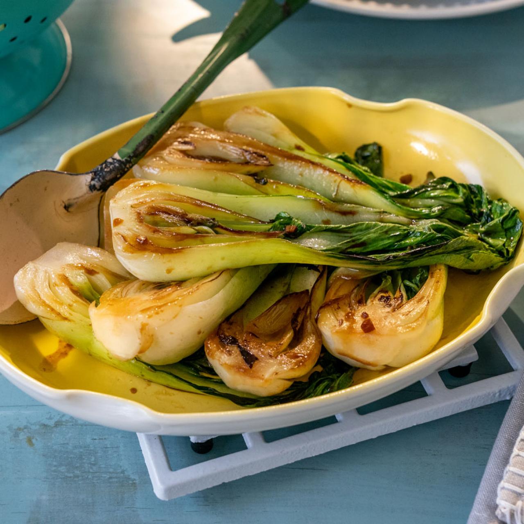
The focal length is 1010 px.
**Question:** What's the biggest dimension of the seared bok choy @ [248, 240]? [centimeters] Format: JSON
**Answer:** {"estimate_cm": 18.3}

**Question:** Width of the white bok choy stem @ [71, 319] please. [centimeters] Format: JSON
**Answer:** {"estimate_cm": 4.1}

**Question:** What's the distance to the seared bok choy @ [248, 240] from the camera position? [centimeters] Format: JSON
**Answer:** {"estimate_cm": 45.8}

